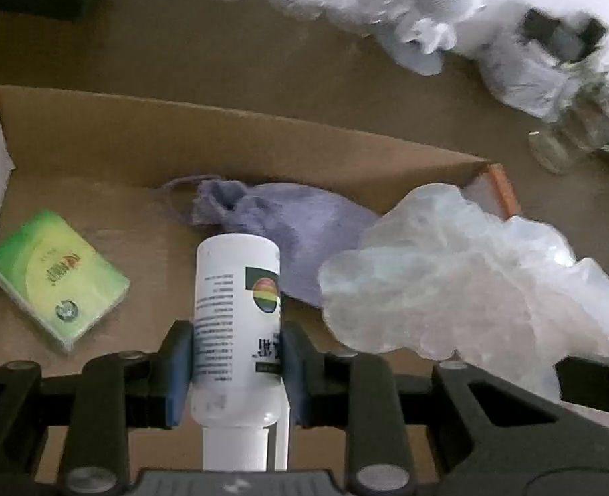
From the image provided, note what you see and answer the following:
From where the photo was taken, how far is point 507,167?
18.58 inches

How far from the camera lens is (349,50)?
47.7 centimetres

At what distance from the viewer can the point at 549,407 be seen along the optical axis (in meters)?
0.080

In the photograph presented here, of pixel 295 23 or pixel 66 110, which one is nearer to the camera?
pixel 66 110

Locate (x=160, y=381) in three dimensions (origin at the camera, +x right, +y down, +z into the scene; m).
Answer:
(-0.030, 0.029, 0.102)

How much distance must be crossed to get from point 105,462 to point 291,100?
37.3 cm

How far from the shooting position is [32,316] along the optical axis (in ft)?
0.738

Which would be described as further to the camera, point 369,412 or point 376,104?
point 376,104

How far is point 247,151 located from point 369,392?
0.733 feet

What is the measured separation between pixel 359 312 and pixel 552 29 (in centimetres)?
48.3

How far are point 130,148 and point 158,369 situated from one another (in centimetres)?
19.8

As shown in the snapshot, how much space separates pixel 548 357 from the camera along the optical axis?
0.173 metres

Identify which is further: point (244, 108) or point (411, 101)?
point (411, 101)

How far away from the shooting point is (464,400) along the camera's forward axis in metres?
0.085

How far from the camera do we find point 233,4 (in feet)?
1.481

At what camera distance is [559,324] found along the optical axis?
174 mm

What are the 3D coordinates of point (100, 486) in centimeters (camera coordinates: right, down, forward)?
(-2.6, 3.2, 5.7)
